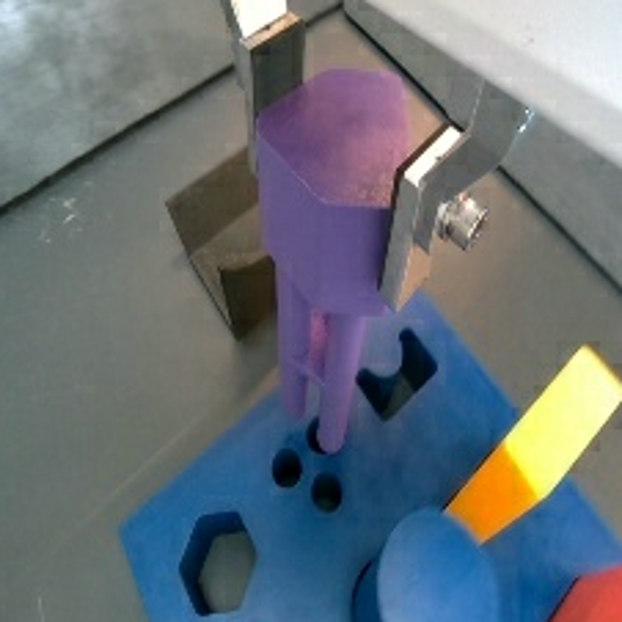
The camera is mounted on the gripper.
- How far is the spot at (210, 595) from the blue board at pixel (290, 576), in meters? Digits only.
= 0.069
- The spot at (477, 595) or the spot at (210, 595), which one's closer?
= spot at (477, 595)
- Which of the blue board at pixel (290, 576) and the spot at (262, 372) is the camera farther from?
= spot at (262, 372)
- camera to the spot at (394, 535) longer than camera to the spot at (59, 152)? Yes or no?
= no
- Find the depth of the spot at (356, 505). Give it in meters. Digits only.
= 0.255
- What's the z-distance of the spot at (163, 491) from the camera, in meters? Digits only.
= 0.257
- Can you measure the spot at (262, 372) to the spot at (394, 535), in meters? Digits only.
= 0.201
